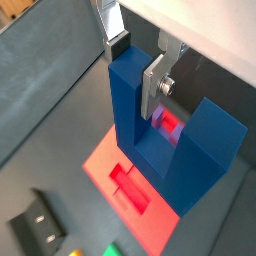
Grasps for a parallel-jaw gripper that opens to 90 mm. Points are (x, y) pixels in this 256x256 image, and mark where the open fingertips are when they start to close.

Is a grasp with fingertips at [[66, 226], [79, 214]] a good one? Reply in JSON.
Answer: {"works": false, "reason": "misses"}

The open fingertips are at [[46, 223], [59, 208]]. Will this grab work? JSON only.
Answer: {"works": true}

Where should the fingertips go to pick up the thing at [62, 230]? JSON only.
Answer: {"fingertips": [[45, 221], [55, 204]]}

